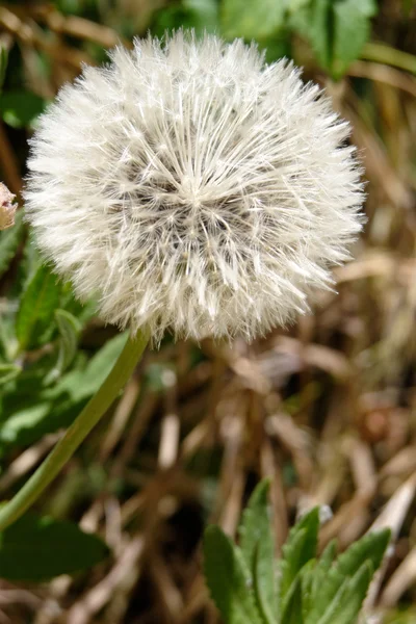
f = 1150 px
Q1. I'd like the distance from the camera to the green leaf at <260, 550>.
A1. Roughly 0.18 m

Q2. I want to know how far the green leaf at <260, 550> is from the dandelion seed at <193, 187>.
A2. Roughly 0.06 m

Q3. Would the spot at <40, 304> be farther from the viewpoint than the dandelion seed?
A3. Yes

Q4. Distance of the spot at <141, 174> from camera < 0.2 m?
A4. Yes

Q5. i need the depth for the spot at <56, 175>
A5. Roughly 0.15 m

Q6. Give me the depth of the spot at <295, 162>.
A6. Roughly 0.16 m

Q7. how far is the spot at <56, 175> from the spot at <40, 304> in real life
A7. Roughly 0.03 m

